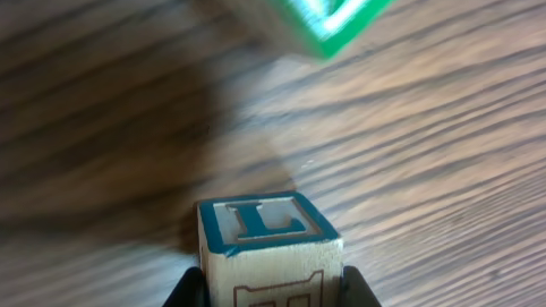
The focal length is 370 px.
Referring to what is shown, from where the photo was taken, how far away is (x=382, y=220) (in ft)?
0.400

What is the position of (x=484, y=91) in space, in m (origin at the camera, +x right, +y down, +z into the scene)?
(0.066, -0.020, 0.117)

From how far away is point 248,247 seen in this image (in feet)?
0.255

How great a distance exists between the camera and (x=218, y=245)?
0.079m

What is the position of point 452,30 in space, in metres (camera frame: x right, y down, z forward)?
(0.052, -0.036, 0.107)

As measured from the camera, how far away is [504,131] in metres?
0.124

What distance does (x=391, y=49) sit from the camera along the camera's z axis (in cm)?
10.4

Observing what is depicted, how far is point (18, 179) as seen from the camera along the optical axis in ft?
0.286

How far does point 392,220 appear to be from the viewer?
0.403 feet

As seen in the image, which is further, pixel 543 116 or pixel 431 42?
pixel 543 116

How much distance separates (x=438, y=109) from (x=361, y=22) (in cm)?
6.0

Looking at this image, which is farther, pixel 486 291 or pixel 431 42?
pixel 486 291

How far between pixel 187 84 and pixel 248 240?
0.041 metres

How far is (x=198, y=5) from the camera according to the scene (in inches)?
3.41

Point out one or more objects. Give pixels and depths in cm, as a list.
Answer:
- tabletop (37, 124): 8.5 cm

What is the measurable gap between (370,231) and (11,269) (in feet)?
0.342

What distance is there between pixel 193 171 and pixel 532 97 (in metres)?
0.113
